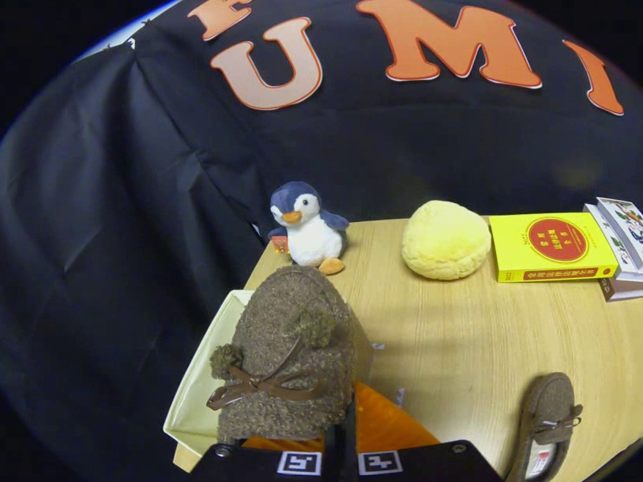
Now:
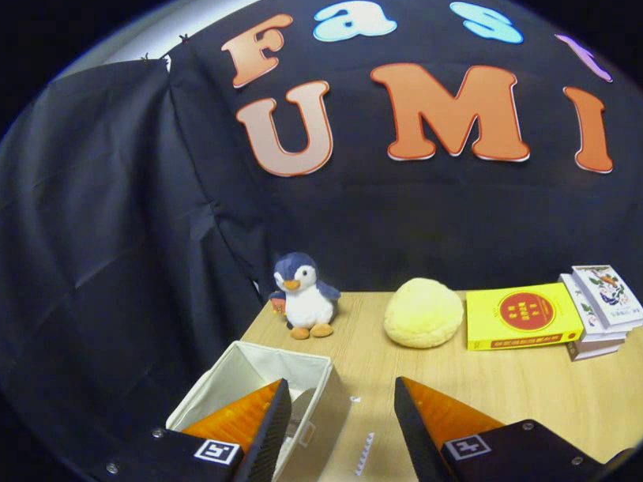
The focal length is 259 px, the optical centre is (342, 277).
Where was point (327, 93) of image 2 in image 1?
[309, 27]
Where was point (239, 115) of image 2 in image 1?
[214, 62]
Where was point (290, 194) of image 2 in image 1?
[280, 127]
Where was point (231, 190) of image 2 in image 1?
[214, 134]
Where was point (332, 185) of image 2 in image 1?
[326, 112]
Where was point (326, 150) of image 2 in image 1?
[315, 78]
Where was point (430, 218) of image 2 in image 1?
[441, 139]
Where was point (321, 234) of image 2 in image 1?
[319, 165]
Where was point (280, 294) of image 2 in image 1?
[281, 230]
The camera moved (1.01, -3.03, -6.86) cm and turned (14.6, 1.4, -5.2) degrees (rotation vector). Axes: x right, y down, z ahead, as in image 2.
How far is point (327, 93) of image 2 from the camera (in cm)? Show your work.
Same point in image 1: (309, 27)
Lens distortion: too large to triangulate
Depth ≈ 50.4 cm
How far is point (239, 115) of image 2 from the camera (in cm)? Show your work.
Same point in image 1: (214, 62)
Lens distortion: too large to triangulate
Depth ≈ 61.9 cm
